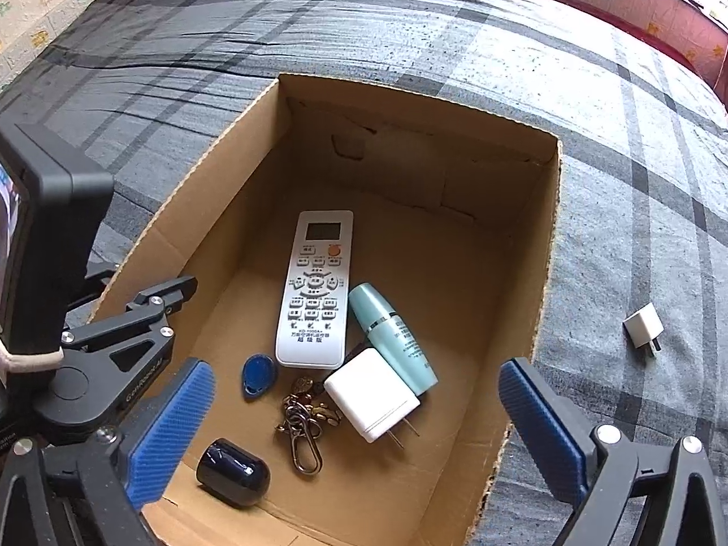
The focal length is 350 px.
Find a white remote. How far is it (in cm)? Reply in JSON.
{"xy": [313, 310], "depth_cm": 23.8}
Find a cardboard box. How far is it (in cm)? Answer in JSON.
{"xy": [451, 190], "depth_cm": 27.5}
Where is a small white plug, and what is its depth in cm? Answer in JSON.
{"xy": [642, 325], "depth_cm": 22.2}
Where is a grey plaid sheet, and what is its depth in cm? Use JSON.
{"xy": [162, 85], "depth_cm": 45.4}
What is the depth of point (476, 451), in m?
0.150
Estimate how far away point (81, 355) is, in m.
0.110
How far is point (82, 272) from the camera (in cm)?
9.1
